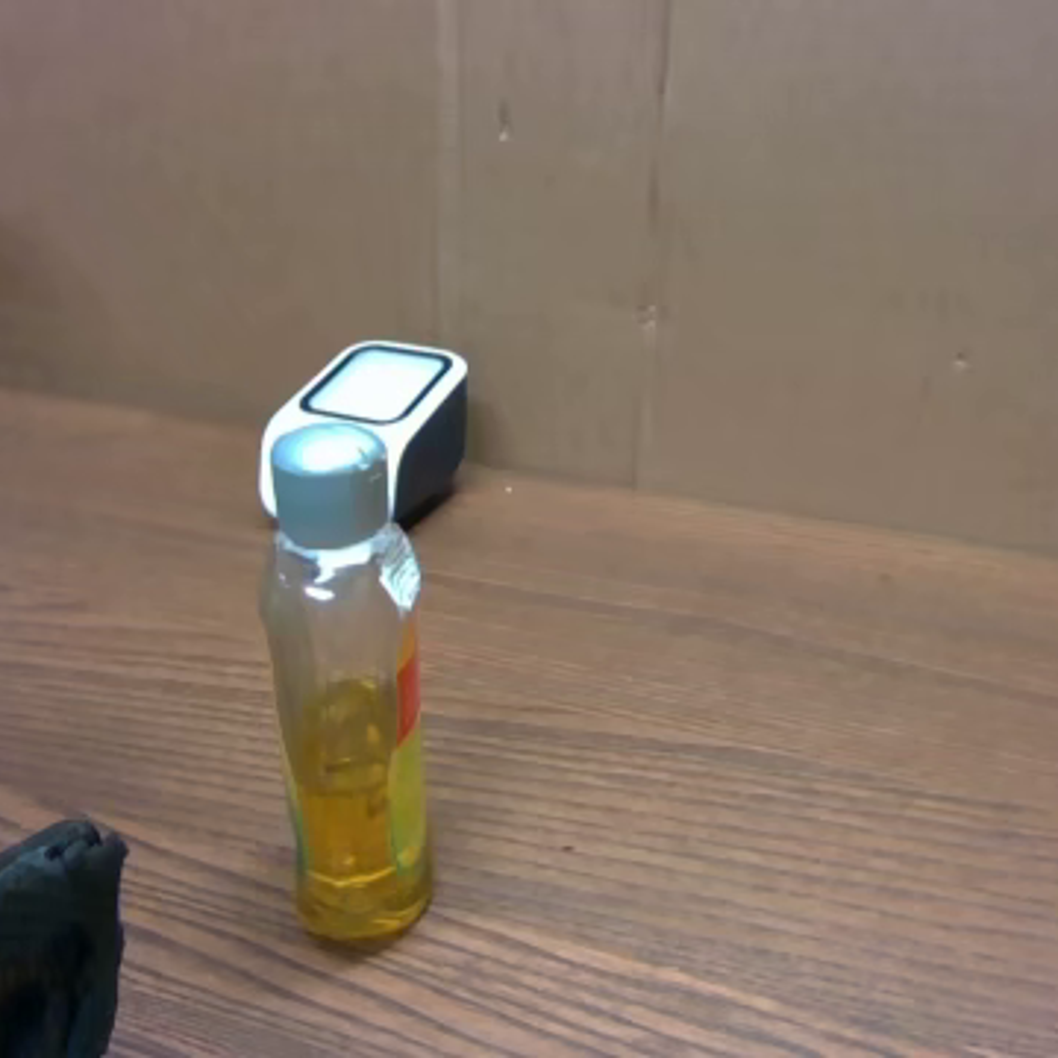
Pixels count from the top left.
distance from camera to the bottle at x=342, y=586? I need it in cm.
Estimated at 26.3 cm.
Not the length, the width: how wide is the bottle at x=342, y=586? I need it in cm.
The bottle at x=342, y=586: about 4.0 cm.
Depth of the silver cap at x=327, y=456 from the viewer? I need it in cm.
It's about 25.4 cm away.
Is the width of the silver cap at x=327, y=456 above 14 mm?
yes
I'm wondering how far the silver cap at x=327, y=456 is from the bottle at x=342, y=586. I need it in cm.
3.6 cm or so.
